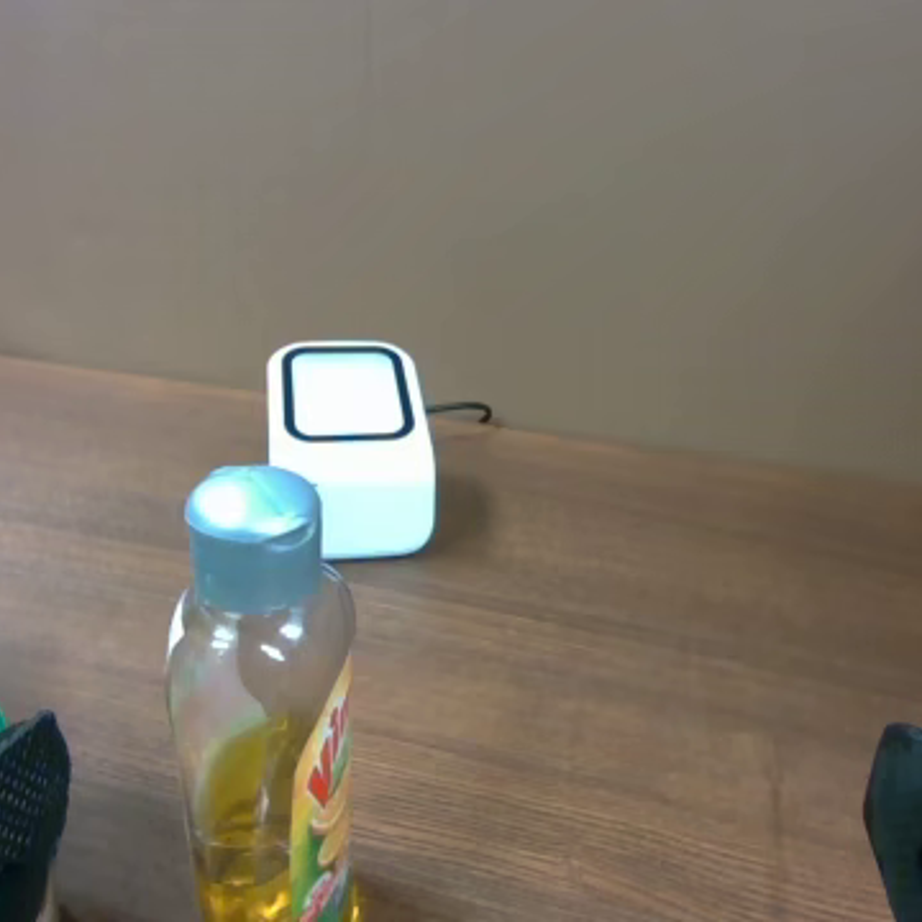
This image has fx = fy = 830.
If the gripper slid straight sideways into the yellow bottle @ (267, 618), which side of the yellow bottle @ (267, 618), as the camera sees it, would not take the hit, right or left?
Answer: left
Which direction, left or right, do you sweep the yellow bottle @ (267, 618) to get it closer to the gripper, as the camera sees it?
Answer: right
